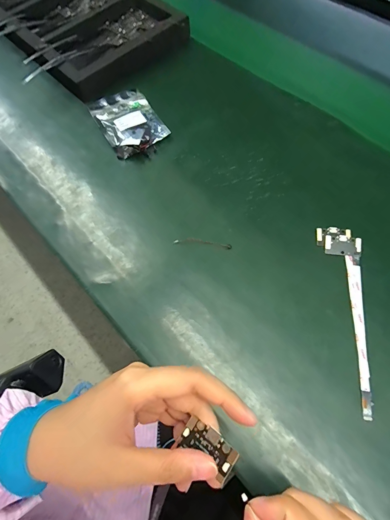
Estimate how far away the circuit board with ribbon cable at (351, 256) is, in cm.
29.1
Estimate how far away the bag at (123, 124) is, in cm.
41.7
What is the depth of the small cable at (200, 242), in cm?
33.6
